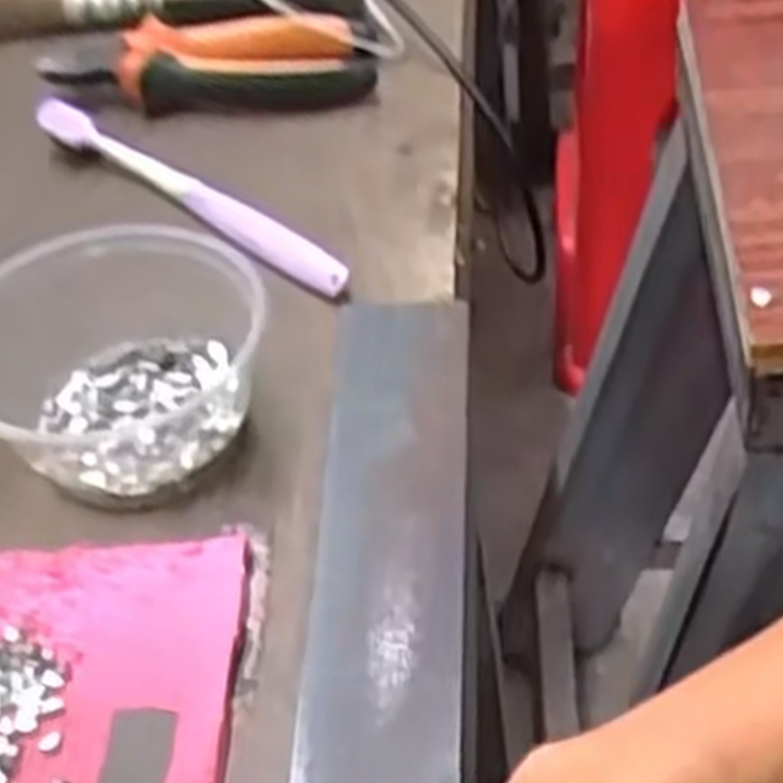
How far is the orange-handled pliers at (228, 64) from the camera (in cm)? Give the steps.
Opposite edges: (37, 70), (377, 57)
Physical span parallel to the image plane ≈ 15.7 cm
Apparent span = √((377 − 37)² + (70 − 57)²) = 340 px
Focal length ≈ 1330 px
Depth = focal length × physical span ÷ apparent span = 1330 × 15.7 ÷ 340 = 61.4 cm
